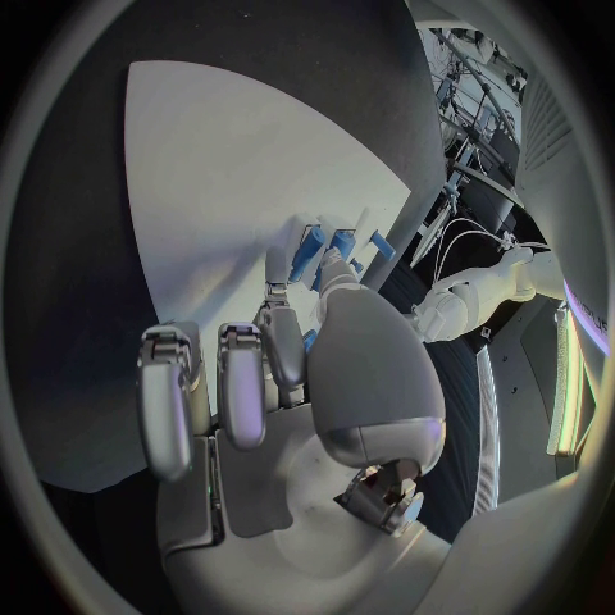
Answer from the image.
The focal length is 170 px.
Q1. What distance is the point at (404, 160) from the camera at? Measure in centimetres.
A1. 18.9 centimetres

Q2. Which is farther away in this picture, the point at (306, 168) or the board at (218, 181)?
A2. the point at (306, 168)

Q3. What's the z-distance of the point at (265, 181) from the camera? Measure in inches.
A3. 3.9 inches

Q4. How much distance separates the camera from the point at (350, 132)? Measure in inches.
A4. 4.3 inches

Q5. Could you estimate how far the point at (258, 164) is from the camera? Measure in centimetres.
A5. 8.7 centimetres

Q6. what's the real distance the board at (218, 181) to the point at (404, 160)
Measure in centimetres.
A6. 24.9 centimetres

